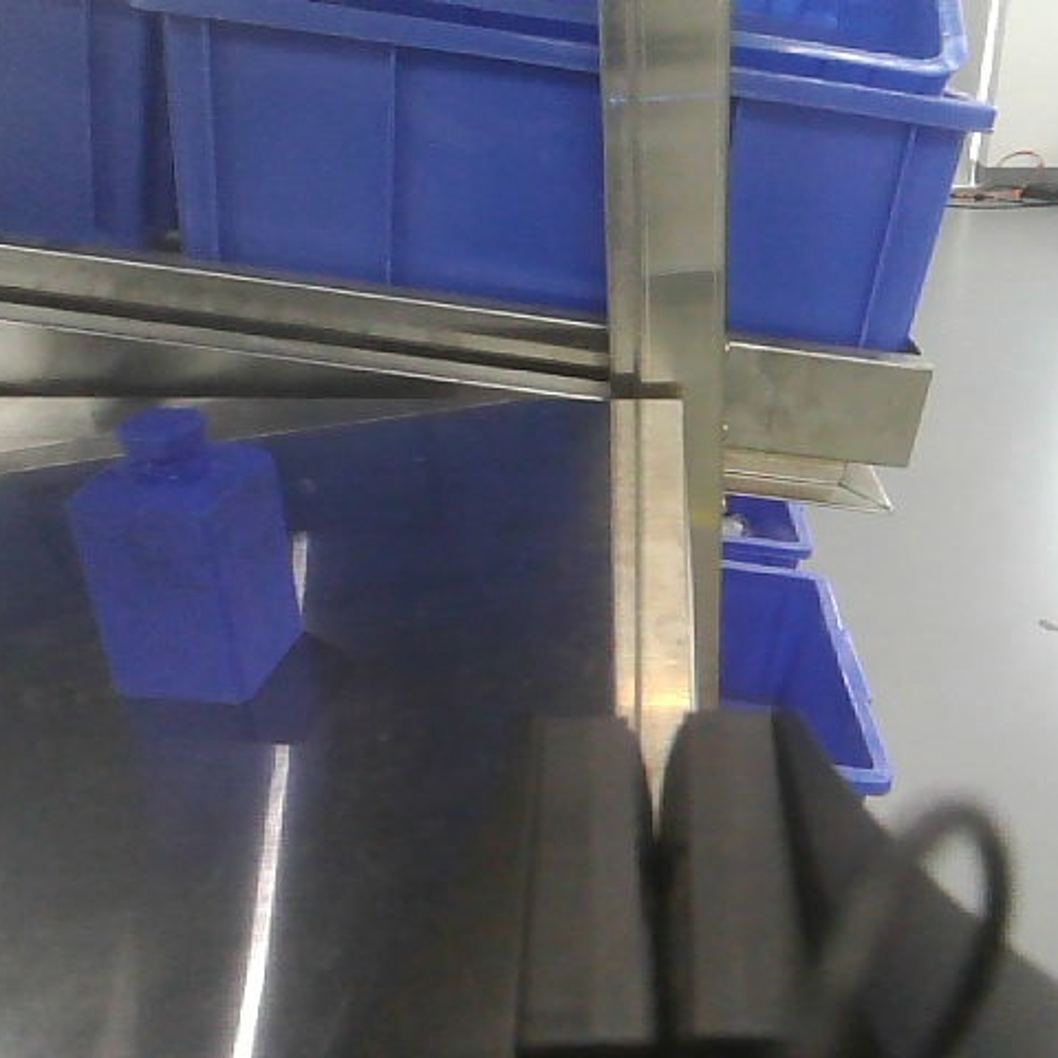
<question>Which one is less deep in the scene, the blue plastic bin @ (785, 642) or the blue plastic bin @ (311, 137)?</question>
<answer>blue plastic bin @ (311, 137)</answer>
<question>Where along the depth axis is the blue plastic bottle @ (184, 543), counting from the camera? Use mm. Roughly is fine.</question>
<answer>323</answer>
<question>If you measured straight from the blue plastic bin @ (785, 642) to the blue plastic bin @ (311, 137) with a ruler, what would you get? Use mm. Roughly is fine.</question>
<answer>798</answer>
